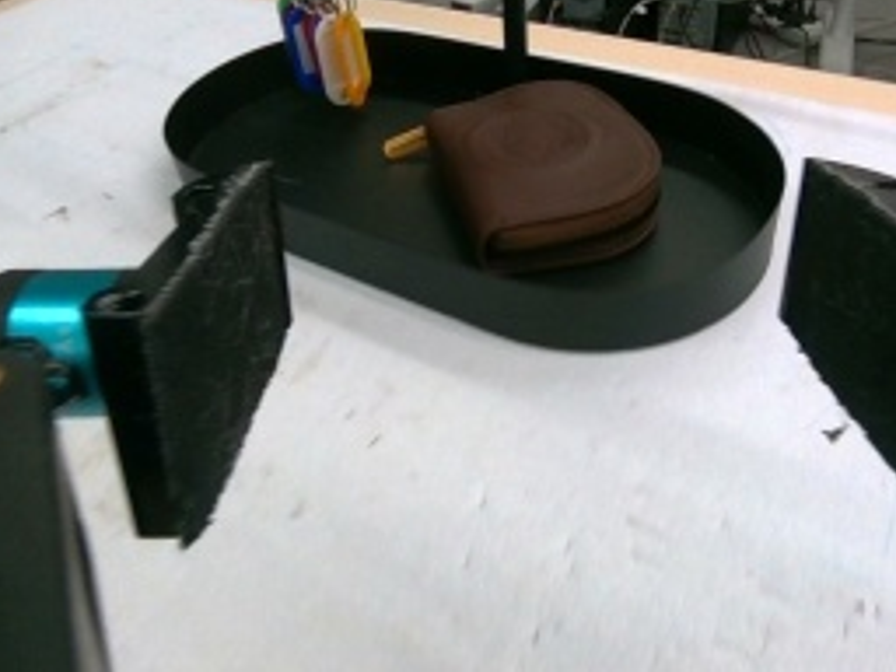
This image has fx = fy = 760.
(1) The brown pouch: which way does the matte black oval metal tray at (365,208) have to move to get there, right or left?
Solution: right
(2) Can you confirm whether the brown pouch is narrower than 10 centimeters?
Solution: yes
